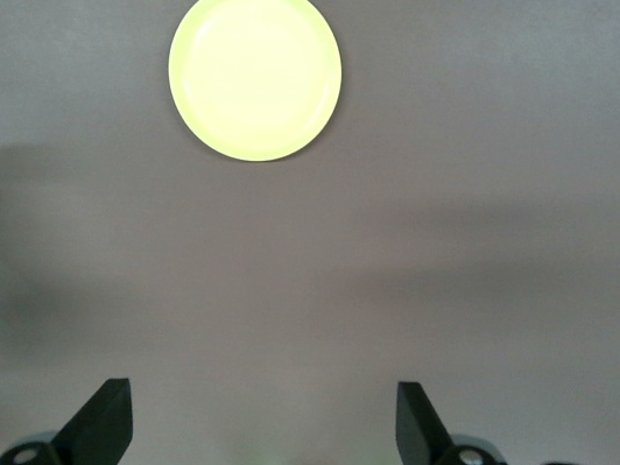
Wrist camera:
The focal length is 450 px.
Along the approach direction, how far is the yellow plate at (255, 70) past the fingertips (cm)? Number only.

35.5

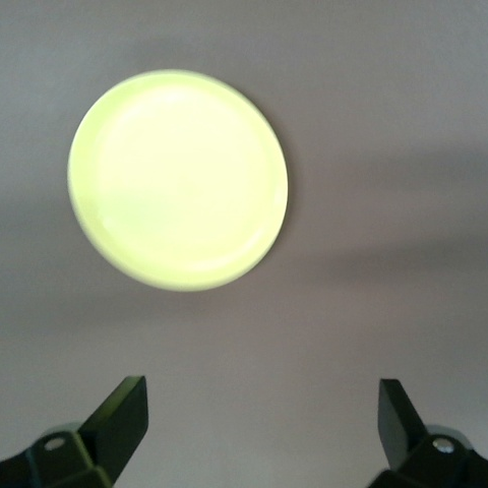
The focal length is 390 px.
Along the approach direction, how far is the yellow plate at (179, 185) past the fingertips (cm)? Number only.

19.5

